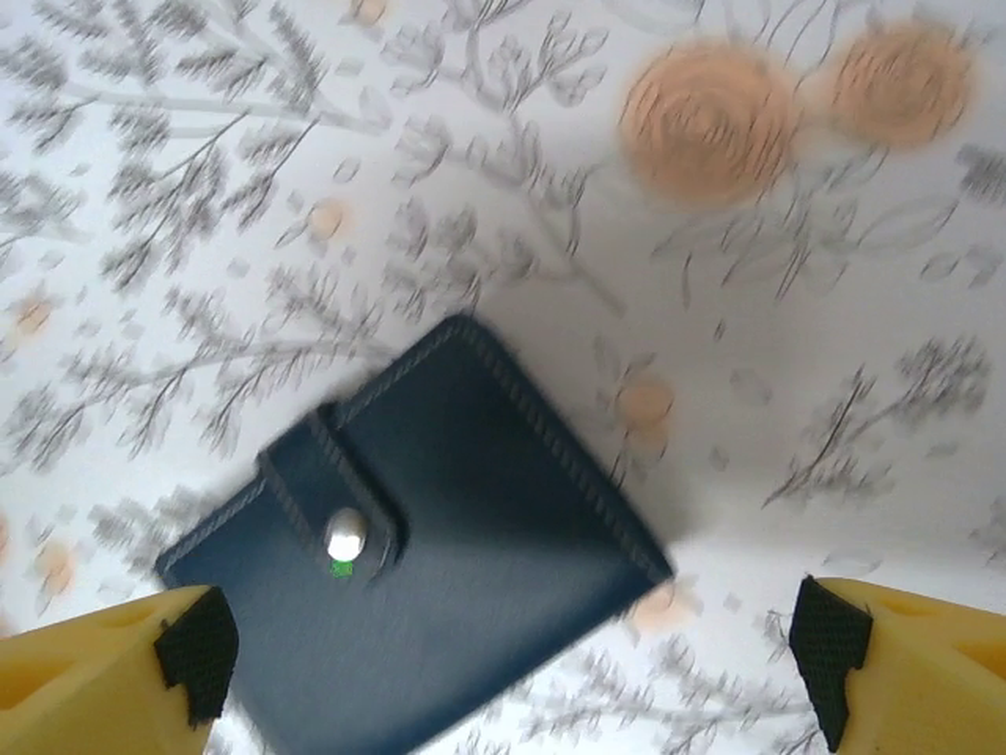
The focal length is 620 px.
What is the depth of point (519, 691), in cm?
15.4
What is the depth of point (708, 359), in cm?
14.3
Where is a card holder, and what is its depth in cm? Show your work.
Location: (426, 598)
Endpoints: (306, 414), (498, 694)
Apparent span = sqrt((498 - 306)^2 + (694 - 414)^2) = 340 px
True span ≈ 7.9 cm
Depth = focal length * true span / apparent span = 620 * 7.9 / 340 = 14.4 cm
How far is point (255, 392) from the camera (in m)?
0.165
